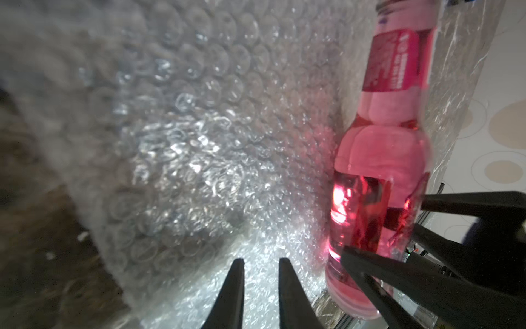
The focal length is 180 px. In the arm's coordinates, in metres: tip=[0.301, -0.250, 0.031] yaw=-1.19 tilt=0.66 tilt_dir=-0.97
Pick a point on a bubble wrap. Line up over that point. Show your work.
Bubble wrap: at (179, 101)
Going straight down, the gripper lands at: (242, 246)
Offset right in the image ~ -0.025 m
Offset up in the image ~ 0.077 m
Image right, in the arm's axes = (cos(yaw), sin(yaw)) = (cos(-1.19), sin(-1.19)) = (0.372, -0.928)
Image up, in the arm's axes = (-sin(yaw), cos(yaw)) = (0.928, 0.372)
Move = offset right * image right + offset up * image up = -0.025 * (0.372, -0.928) + 0.077 * (0.928, 0.372) = (0.062, 0.052) m
Target = tip + move = (0.301, -0.250) + (0.062, 0.052) = (0.363, -0.198) m
Distance to move = sqrt(0.062**2 + 0.052**2) = 0.081 m
Lined up before moving (within 0.02 m)? 0.081 >= 0.02, so no
